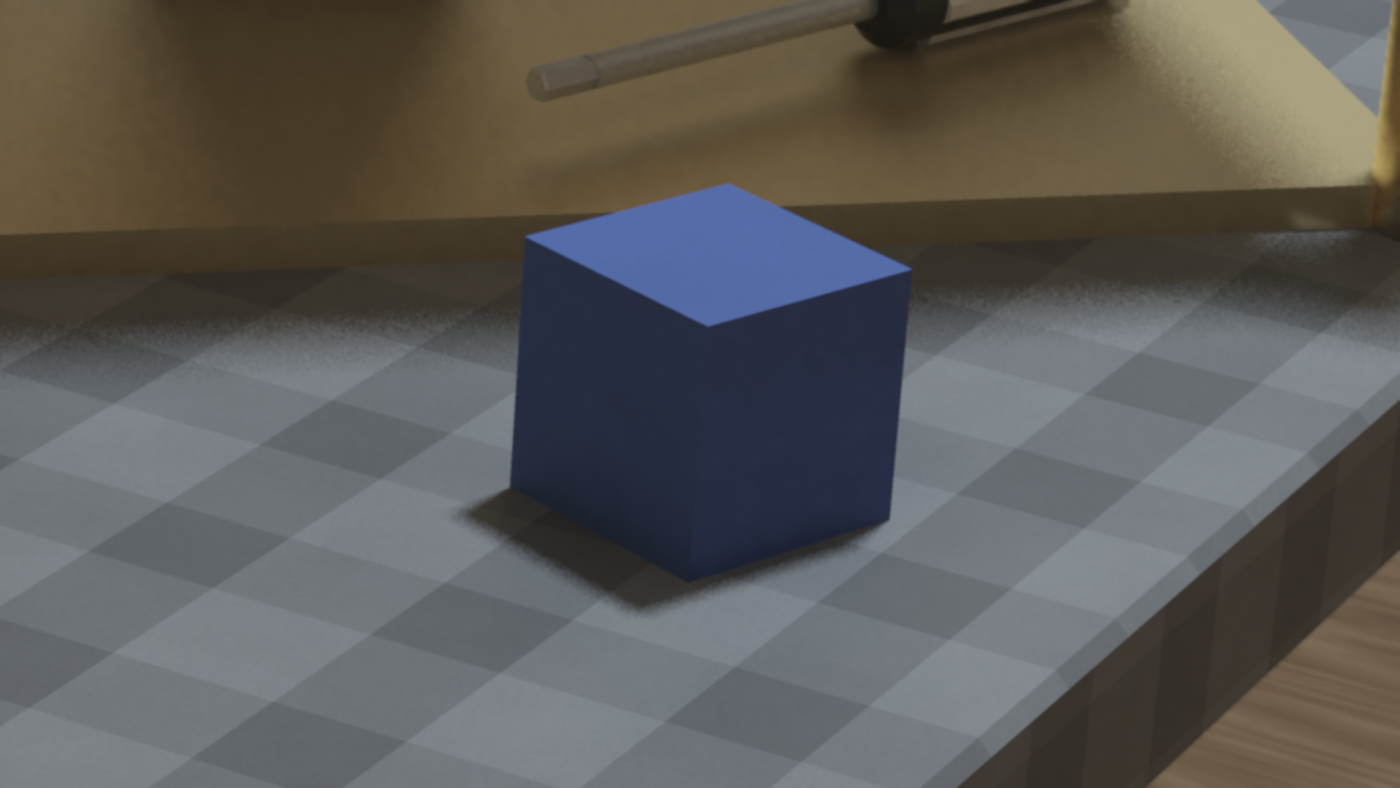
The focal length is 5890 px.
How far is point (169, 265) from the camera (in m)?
0.816
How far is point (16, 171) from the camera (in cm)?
83.0
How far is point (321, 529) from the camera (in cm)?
74.2
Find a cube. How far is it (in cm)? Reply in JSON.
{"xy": [709, 380], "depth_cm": 72.4}
